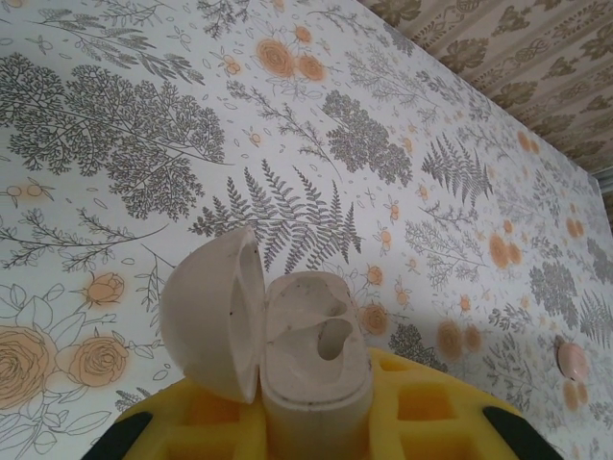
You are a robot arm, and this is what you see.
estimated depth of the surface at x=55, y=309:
20.1 cm
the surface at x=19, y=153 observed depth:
21.1 cm
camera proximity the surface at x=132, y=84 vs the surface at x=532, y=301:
the surface at x=132, y=84
